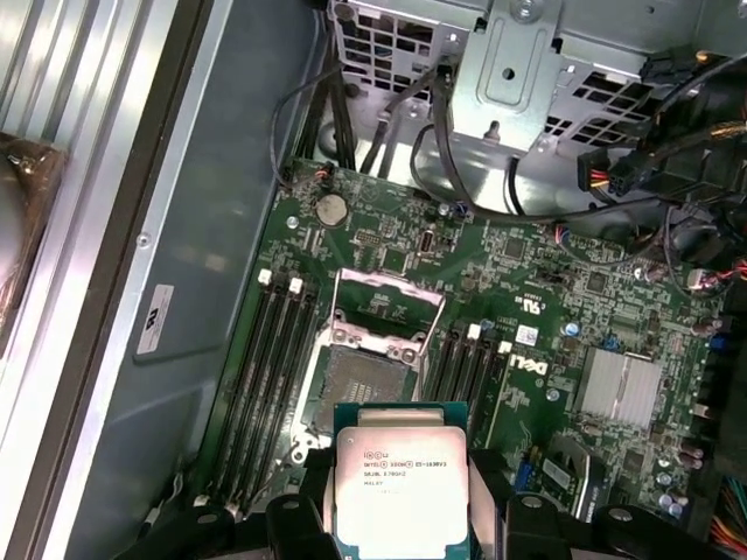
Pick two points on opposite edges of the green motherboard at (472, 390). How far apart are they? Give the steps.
True span ≈ 30.0 cm
Edge pixels: (237, 323), (681, 451)
Apparent span = √((681 - 237)² + (451 - 323)²) = 462 px
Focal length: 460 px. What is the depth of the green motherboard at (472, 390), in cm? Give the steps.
Distance from the camera = focal length · true span / apparent span = 460 · 30.0 / 462 = 29.9 cm
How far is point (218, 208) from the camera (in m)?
0.23
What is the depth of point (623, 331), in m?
0.30
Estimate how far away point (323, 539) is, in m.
0.09
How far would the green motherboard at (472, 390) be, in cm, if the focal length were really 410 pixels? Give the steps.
Distance from the camera = focal length · true span / apparent span = 410 · 30.0 / 462 = 26.6 cm
